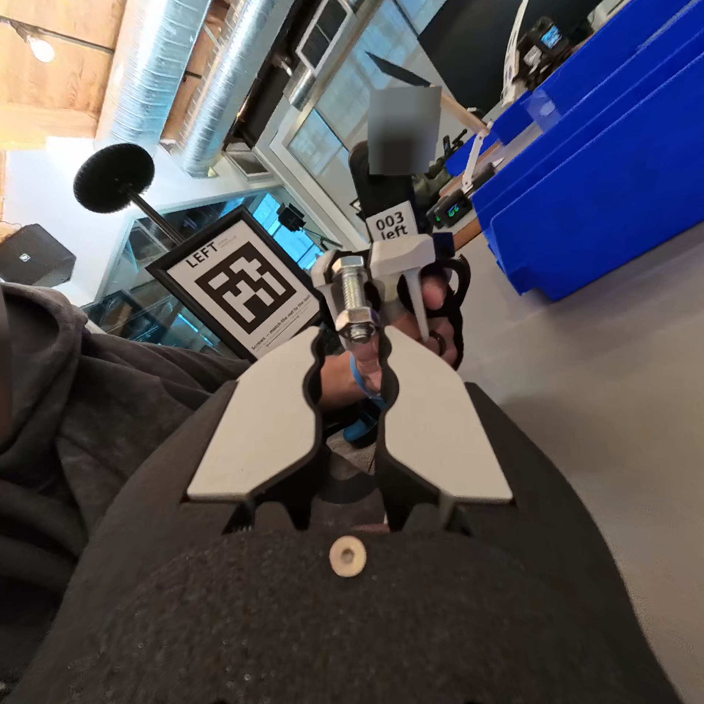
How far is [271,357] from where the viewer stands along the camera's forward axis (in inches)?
4.09

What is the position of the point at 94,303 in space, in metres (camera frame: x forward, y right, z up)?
(3.263, -2.850, 0.537)

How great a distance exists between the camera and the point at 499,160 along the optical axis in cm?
103.4

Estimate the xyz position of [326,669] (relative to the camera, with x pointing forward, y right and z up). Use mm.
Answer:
(38, -3, -41)

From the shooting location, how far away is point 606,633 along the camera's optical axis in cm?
4.4

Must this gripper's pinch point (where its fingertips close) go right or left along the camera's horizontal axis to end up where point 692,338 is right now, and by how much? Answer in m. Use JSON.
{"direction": "right", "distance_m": 0.191}

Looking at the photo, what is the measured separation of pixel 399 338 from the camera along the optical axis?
115 mm

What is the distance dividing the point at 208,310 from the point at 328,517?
47.3cm

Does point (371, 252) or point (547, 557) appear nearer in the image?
point (547, 557)

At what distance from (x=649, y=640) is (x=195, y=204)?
403.1 cm

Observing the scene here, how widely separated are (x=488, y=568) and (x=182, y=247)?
70.3 centimetres

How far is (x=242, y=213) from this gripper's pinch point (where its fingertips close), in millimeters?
641

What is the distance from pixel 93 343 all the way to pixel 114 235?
3278 millimetres

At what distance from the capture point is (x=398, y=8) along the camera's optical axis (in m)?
3.67

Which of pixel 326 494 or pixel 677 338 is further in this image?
pixel 326 494

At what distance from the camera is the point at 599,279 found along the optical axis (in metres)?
0.26

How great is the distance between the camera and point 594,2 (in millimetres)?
2468

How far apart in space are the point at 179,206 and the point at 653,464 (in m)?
3.80

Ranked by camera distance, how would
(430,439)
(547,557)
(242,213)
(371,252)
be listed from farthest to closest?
(242,213) > (371,252) > (430,439) > (547,557)

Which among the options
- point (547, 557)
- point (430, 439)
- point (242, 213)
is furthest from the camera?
point (242, 213)

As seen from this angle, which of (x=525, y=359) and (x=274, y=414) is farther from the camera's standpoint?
(x=525, y=359)

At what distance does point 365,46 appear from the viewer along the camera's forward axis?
3933 millimetres

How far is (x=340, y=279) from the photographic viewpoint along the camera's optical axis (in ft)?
0.44

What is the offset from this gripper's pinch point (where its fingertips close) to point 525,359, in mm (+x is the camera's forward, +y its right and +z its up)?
(105, 146, -16)

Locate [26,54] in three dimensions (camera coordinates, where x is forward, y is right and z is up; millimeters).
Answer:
(2146, -2364, 2159)

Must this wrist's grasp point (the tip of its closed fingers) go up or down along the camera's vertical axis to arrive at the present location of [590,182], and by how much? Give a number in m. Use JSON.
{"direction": "up", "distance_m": 0.114}

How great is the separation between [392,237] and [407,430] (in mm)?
219
